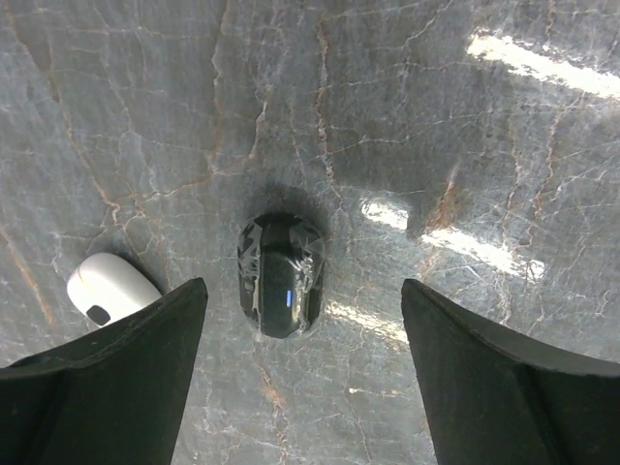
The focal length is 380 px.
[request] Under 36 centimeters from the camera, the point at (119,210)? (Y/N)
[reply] Y
